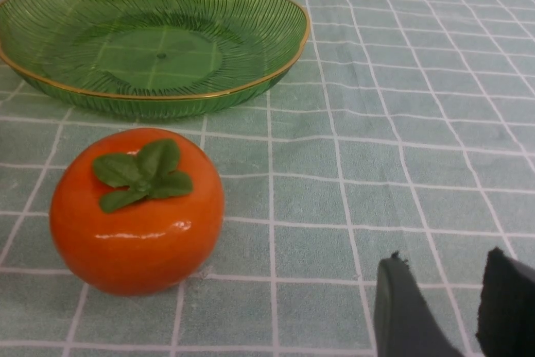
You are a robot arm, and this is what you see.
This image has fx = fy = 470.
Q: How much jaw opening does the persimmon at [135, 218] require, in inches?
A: I'd put it at 3.3 inches.
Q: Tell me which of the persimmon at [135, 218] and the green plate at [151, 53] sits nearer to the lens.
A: The persimmon is the nearer one.
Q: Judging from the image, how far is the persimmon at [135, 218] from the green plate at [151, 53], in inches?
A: About 9.3 inches apart.
